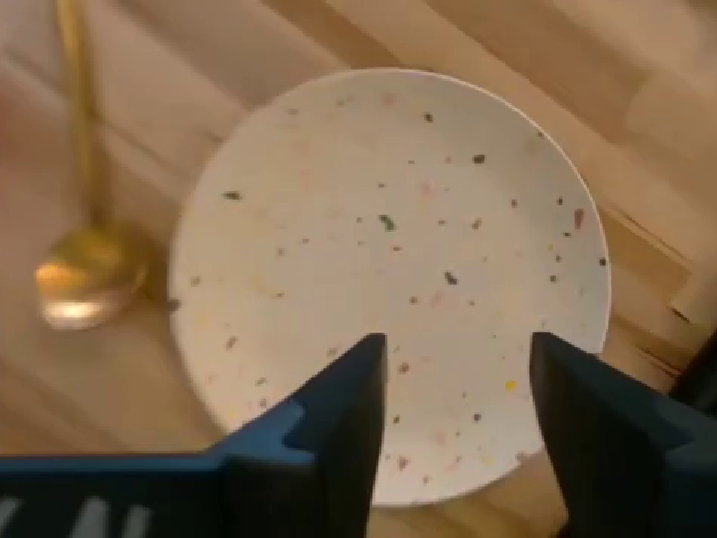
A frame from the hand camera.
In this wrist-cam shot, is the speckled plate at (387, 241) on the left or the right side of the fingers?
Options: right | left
left

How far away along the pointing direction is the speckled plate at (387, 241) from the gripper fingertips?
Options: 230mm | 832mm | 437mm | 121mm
121mm

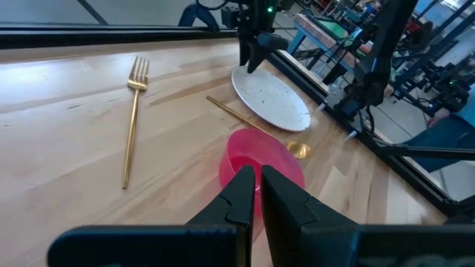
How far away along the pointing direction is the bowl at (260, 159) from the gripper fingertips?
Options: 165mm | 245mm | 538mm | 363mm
245mm

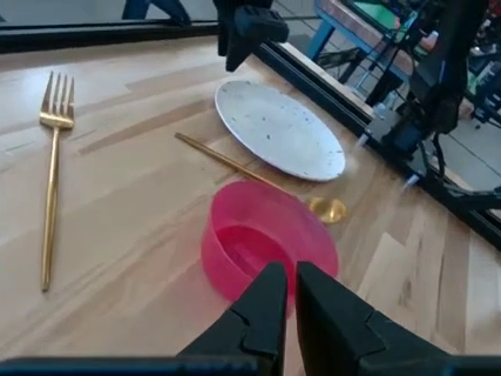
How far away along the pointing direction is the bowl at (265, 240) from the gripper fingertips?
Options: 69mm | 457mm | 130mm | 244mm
244mm

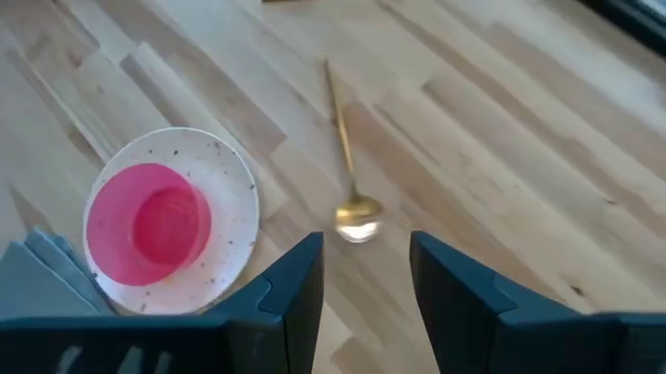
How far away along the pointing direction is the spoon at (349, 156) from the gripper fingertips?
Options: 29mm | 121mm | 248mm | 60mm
248mm

